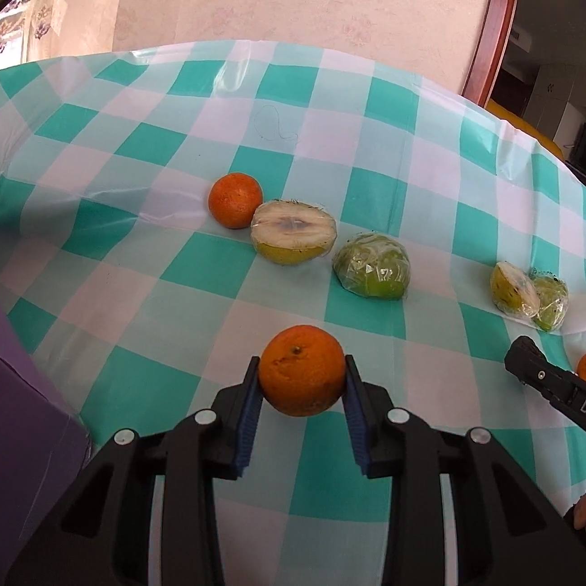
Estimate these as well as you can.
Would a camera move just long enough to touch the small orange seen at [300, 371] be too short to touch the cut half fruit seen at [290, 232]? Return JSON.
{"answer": "yes"}
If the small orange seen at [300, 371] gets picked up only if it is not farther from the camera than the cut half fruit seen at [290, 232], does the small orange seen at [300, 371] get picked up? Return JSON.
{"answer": "yes"}
